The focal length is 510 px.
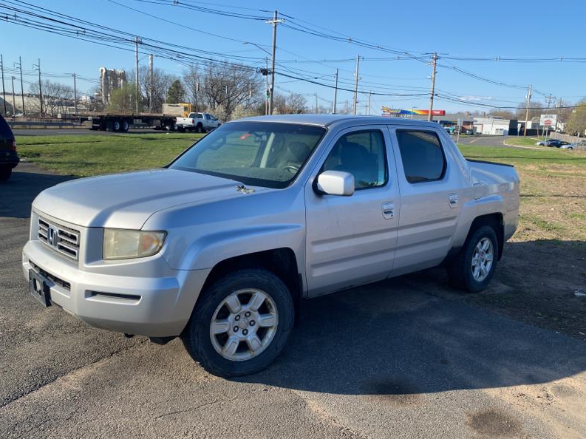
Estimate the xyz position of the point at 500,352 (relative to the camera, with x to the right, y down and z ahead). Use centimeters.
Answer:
(173, 111, 429)

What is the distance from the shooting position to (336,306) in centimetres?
519

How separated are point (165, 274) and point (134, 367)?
0.99m

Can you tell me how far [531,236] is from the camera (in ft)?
29.6

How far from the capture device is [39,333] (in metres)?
4.22

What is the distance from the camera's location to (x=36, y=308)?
4720mm

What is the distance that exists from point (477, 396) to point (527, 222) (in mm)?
7604

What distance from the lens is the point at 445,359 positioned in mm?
4108

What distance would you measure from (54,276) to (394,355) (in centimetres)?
262

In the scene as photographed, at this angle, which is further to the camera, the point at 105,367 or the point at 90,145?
the point at 90,145

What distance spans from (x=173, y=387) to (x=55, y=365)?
935mm

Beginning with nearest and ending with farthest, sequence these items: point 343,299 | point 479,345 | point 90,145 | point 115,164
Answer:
1. point 479,345
2. point 343,299
3. point 115,164
4. point 90,145

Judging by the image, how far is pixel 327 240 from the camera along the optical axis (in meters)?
4.04

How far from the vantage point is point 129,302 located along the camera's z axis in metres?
3.17

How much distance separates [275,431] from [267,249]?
1.20m

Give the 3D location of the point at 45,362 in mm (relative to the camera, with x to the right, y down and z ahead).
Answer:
(-1816, 1049, 3743)

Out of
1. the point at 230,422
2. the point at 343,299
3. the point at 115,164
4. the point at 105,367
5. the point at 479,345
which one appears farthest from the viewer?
the point at 115,164

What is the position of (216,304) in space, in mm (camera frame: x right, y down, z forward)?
(-513, 570, 3423)

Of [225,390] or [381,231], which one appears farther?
[381,231]

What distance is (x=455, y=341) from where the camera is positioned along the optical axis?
447 cm

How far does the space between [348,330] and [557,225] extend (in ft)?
23.6

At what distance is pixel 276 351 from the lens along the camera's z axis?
12.4 feet

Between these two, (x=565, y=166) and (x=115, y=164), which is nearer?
(x=115, y=164)
